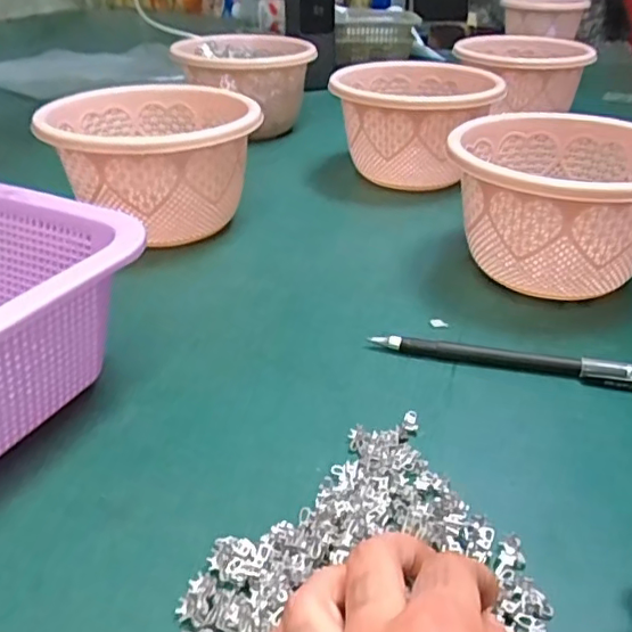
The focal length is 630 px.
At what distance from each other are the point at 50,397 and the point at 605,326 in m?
0.299

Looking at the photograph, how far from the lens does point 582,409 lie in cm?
30.3

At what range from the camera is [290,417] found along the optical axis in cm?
30.8

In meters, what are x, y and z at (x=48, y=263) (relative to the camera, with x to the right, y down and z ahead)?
(-0.134, -0.027, 0.330)

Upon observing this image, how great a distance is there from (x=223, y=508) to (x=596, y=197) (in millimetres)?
236

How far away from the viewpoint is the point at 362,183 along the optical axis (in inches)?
21.88

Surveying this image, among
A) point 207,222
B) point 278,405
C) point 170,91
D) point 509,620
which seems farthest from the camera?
point 170,91

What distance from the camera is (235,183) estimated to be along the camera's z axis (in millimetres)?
451

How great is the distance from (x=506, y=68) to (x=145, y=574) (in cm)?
56.2

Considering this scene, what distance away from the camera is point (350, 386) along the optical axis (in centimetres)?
32.8

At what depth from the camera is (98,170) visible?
1.338 feet

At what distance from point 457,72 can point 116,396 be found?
436mm

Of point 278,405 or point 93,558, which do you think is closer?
point 93,558

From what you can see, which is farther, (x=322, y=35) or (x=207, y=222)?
(x=322, y=35)

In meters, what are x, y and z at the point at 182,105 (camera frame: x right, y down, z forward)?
(-0.104, -0.165, 0.502)

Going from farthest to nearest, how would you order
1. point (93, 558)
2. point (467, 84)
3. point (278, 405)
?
point (467, 84), point (278, 405), point (93, 558)

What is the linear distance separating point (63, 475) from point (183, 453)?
0.050 meters

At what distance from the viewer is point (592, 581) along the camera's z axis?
227 mm

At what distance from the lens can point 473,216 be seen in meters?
0.385

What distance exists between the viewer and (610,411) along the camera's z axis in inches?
11.92

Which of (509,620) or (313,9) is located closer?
(509,620)

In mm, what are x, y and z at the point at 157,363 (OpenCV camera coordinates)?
(-83, 25, 343)

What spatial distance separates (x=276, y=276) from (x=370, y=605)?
10.86 inches
